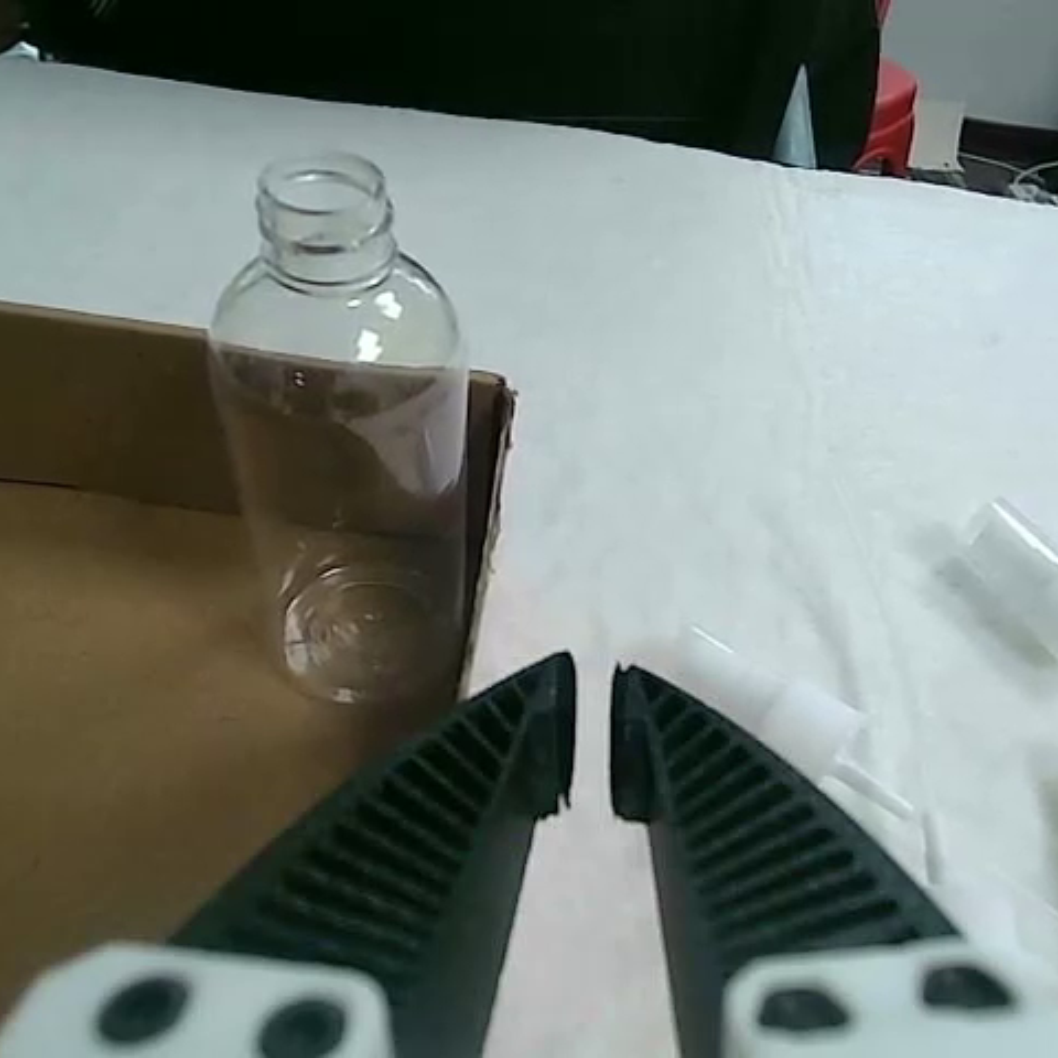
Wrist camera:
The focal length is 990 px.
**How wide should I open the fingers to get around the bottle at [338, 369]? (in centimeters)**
3.9 centimeters

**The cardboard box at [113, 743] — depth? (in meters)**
0.196 meters

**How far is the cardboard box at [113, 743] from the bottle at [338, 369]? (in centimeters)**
9.9 centimeters

